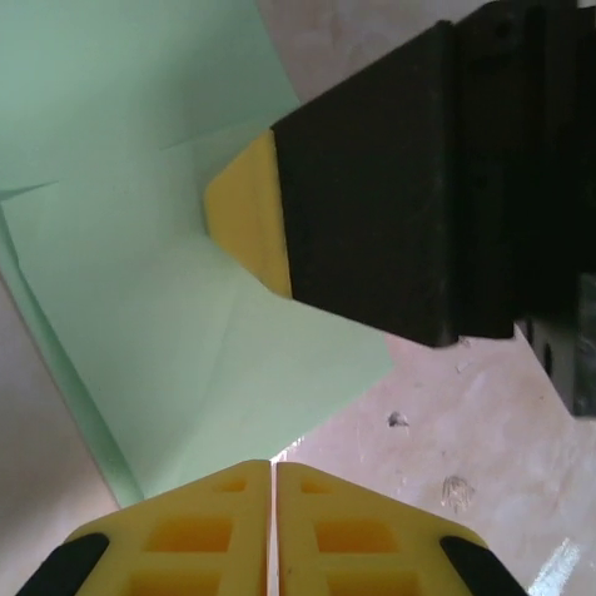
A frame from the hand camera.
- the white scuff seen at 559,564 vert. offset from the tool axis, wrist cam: Down 12 centimeters
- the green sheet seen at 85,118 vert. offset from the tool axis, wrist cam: Up 6 centimeters
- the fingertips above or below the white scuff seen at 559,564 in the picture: Above
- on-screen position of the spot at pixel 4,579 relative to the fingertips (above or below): Below
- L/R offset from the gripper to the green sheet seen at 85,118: Left 5 centimeters
